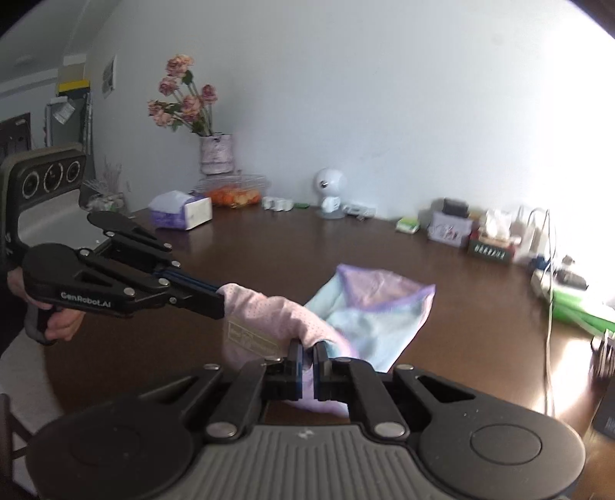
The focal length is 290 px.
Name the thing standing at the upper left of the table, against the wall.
It is a vase of pink flowers.

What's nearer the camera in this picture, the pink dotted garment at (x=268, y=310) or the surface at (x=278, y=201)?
pink dotted garment at (x=268, y=310)

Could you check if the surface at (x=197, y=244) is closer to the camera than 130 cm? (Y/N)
Y.

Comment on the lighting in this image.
Bright, with the wall overexposed on the right

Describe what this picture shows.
A black gripper is over a dark brown table with pastel fabric on it, while another hand-held gripper reaches in from the left and various small items line the back near a pale wall.

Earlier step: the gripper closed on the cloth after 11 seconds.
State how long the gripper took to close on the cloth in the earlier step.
It took 11 seconds.

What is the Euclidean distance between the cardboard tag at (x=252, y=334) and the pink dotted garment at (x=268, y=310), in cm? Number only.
1.8

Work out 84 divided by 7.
12

